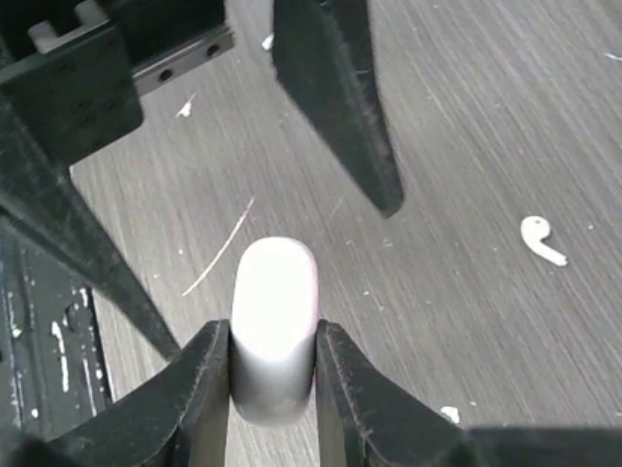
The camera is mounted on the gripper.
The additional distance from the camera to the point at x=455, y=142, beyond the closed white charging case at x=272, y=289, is 0.24 m.
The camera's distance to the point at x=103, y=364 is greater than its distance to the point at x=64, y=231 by 0.22 m.
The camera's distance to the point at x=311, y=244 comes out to 0.37 m.
